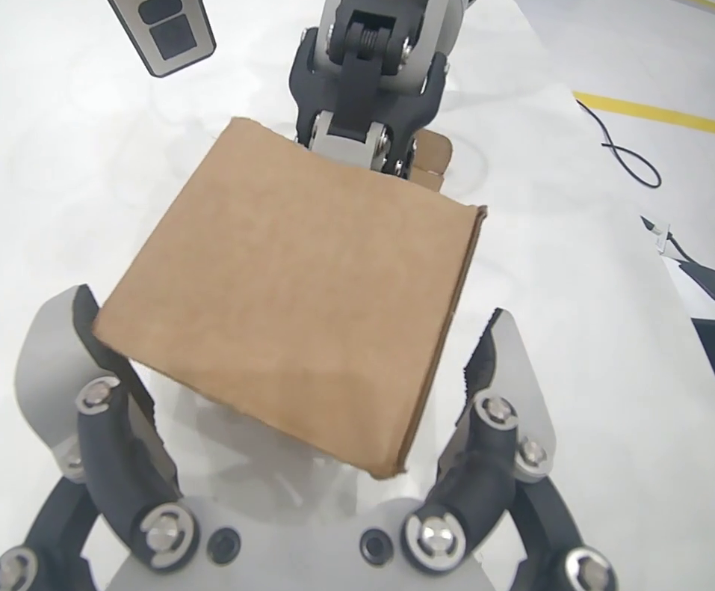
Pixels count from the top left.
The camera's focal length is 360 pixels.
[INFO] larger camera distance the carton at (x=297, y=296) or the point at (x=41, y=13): the point at (x=41, y=13)
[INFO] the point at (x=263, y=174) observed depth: 10.6 cm
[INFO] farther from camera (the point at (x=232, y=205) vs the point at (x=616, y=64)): the point at (x=616, y=64)
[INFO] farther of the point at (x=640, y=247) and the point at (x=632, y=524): the point at (x=640, y=247)
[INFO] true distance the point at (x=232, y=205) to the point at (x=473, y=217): 7.5 cm
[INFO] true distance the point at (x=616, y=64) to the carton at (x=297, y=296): 226.3 cm
